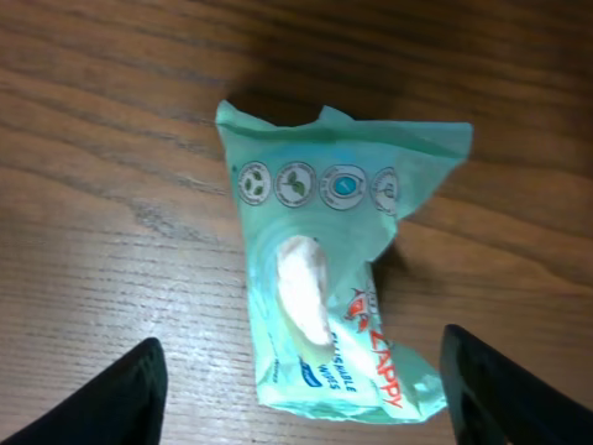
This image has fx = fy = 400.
Q1. hey which is further back, point 87,51 or point 456,146
A1. Point 87,51.

